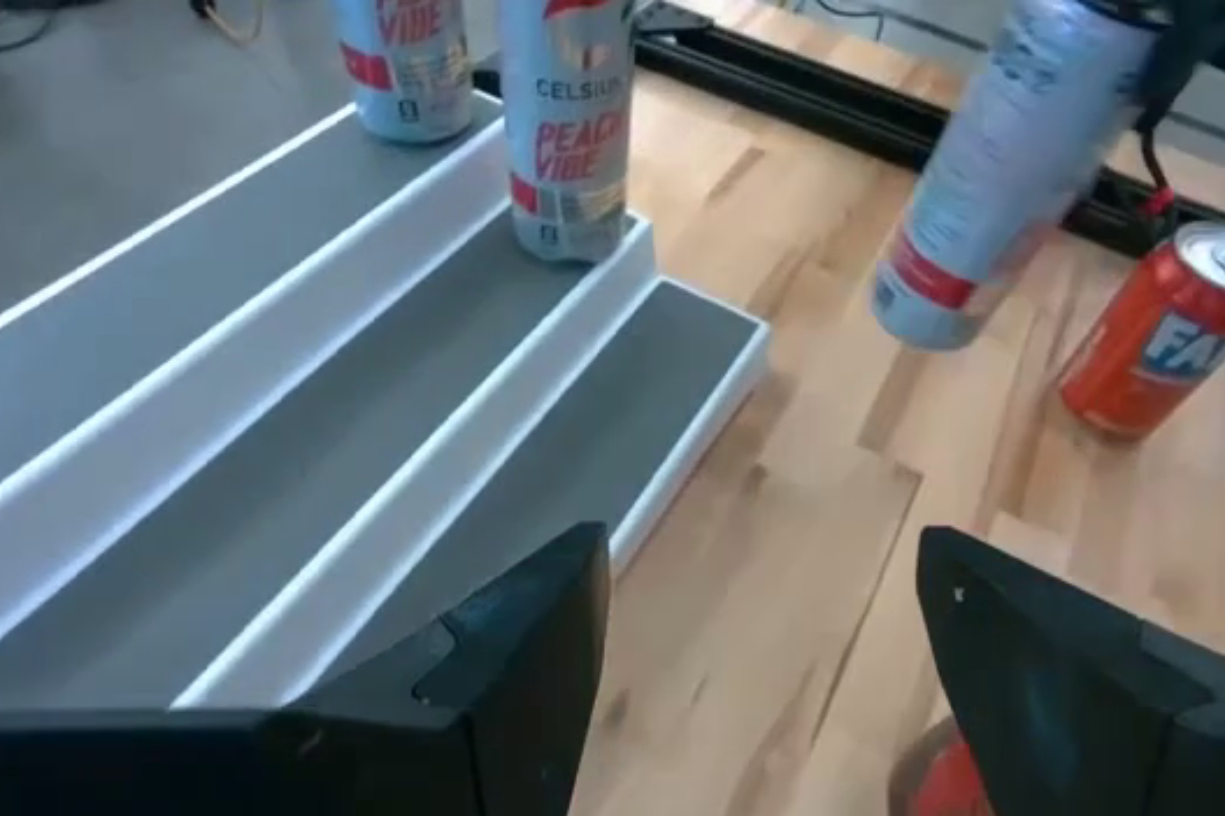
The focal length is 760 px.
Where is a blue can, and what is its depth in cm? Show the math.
Pixel: (403, 43)
Opposite edges: (347, 70), (468, 70)
Size in pixels = 468 - 347 = 121 px
True size ≈ 5.4 cm
Depth = focal length × true size / size in pixels = 760 × 5.4 / 121 = 33.9 cm
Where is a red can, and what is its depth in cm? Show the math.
Pixel: (1193, 301)
Opposite edges: (1126, 284), (1213, 371)
Size in pixels = √((1213 - 1126)² + (371 - 284)²) = 123 px
True size ≈ 6.4 cm
Depth = focal length × true size / size in pixels = 760 × 6.4 / 123 = 39.5 cm
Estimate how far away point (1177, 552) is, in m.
0.414
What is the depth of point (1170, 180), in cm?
62.8
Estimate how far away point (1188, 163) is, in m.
0.644
